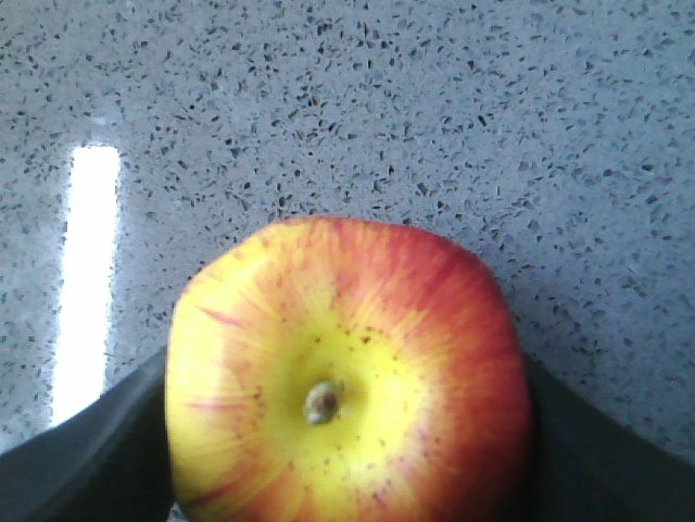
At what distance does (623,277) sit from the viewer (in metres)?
0.147

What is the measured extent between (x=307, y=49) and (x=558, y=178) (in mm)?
83

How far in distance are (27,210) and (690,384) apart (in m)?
0.191

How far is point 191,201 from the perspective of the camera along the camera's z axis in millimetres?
157

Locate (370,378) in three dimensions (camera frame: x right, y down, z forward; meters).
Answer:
(0.004, 0.023, 0.091)

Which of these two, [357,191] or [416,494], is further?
[357,191]

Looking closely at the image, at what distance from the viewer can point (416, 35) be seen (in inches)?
6.32

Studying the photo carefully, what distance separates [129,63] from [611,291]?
0.155m

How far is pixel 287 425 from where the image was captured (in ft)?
0.291

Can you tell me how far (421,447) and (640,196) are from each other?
0.105 metres

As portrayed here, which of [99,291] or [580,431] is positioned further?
[99,291]

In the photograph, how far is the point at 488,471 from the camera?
8.8cm

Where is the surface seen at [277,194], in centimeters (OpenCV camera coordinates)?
(-2.0, -1.5, 15.6)

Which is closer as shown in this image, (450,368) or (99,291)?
(450,368)

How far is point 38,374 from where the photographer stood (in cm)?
15.2

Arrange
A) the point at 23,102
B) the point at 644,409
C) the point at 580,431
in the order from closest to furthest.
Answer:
the point at 580,431 → the point at 644,409 → the point at 23,102

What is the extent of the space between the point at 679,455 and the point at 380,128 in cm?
11.8

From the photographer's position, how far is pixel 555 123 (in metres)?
0.154

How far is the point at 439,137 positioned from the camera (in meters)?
0.156

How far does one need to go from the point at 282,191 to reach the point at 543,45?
0.287 ft

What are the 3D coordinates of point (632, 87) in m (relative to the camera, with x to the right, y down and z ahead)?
(0.082, -0.045, 0.154)

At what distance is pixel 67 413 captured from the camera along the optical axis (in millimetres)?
151

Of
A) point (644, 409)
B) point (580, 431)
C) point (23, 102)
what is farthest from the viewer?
point (23, 102)
